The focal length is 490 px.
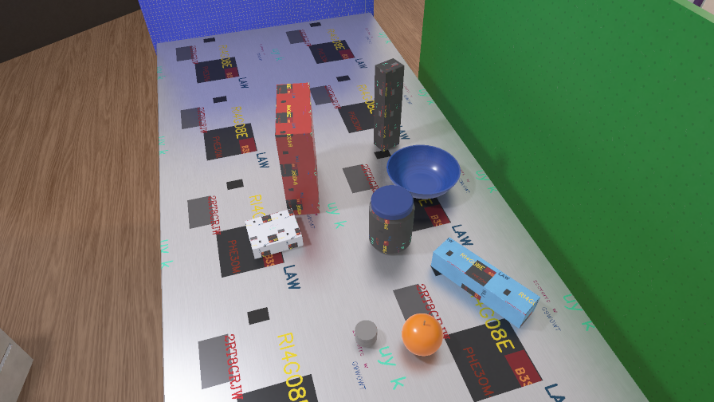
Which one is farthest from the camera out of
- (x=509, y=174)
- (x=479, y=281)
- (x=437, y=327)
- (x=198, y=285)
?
(x=509, y=174)

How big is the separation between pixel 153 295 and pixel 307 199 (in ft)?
3.960

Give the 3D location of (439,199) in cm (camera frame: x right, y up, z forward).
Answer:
(16.6, 0.4, 97.5)

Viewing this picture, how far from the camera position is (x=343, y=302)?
0.809m

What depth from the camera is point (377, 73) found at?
96.2 cm

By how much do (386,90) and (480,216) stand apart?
0.309m

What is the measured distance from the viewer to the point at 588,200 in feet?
3.369

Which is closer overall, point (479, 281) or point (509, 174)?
point (479, 281)

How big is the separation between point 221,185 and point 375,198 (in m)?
0.361

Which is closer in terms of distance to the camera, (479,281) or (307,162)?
(479,281)

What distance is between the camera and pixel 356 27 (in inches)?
58.72

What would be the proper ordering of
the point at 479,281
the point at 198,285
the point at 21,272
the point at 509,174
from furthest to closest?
the point at 21,272, the point at 509,174, the point at 198,285, the point at 479,281

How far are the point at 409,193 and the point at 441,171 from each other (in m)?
0.200

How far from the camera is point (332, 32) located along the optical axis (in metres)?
1.472

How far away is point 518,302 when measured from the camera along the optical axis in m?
0.758

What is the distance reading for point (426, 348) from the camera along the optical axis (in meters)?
0.707

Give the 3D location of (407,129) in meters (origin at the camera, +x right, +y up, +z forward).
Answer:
(0.118, 0.167, 1.134)

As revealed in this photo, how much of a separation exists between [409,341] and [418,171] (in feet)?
1.358

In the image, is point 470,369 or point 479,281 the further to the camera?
point 479,281

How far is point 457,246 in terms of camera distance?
2.747 ft

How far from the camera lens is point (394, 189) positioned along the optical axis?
0.845 meters

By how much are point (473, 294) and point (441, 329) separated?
11.7cm

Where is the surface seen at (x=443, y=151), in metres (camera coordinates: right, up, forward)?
(0.180, 0.102, 1.007)
